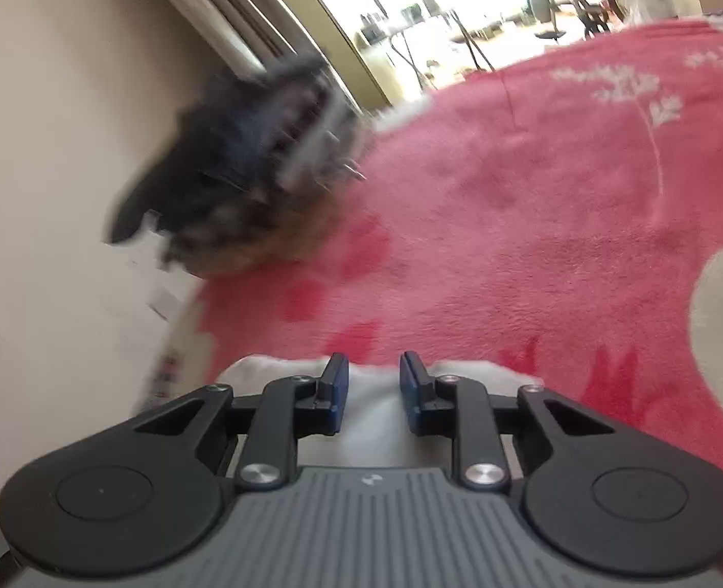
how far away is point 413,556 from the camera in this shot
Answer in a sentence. The depth at point 413,556 is 4.0 centimeters.
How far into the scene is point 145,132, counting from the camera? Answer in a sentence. The camera sees point 145,132 at a depth of 111.9 centimeters.
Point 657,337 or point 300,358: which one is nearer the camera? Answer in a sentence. Between point 657,337 and point 300,358, the lens is nearest to point 657,337.
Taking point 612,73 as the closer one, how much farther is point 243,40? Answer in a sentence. Along the optical axis, point 243,40 is offset behind point 612,73 by 87.4 centimeters.
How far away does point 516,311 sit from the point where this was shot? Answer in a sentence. Seen from the camera, point 516,311 lies at a depth of 20.1 centimeters.
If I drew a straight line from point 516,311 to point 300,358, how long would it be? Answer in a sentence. The vector from point 516,311 to point 300,358 has a length of 15.7 centimeters.
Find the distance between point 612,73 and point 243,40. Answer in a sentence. The distance of point 612,73 from point 243,40 is about 133.8 centimeters.
